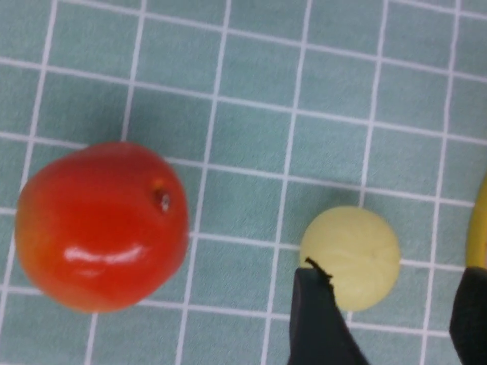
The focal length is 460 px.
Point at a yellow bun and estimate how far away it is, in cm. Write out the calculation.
Position in the image: (350, 244)
Edge pixels: (318, 216), (388, 293)
Apparent span = √((388 − 318)² + (293 − 216)²) = 104 px
Actual span ≈ 5.3 cm
Depth = focal length × actual span ÷ apparent span = 460 × 5.3 ÷ 104 = 23.4 cm
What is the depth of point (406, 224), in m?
0.28
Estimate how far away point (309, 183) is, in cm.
26.8
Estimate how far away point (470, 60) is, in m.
0.29
